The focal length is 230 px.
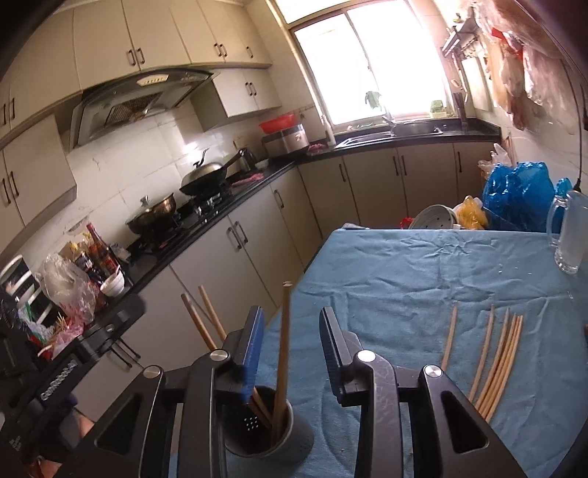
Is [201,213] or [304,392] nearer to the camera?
[304,392]

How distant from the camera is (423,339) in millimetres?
270

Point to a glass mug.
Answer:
[572, 235]

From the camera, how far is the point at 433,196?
118.7cm

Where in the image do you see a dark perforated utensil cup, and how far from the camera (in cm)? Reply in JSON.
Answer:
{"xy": [257, 428], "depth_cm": 20.4}

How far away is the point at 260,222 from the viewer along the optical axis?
1275 millimetres

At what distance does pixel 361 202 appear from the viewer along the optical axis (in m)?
1.501

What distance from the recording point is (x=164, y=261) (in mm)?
808

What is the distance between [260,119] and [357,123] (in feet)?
3.141

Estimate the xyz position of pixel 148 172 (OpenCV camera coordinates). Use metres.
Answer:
(-0.910, -0.524, 1.176)

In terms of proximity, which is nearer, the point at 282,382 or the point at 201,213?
the point at 282,382

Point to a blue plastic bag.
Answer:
[518,195]

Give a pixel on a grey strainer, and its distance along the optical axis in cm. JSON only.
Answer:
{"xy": [436, 219], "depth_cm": 72.0}

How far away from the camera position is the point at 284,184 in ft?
4.754

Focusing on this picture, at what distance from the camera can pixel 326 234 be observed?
1.849 m

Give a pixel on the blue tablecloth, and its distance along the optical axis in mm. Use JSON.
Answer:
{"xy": [415, 279], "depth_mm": 369}

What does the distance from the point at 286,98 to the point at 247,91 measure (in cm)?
46.2

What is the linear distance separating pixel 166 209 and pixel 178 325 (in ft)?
1.830

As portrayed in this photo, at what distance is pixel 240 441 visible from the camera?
18.1 cm

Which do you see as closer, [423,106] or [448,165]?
[448,165]

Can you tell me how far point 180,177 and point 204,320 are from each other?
100.9cm

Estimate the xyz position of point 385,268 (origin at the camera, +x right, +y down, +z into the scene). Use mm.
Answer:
(192, 31, 424)
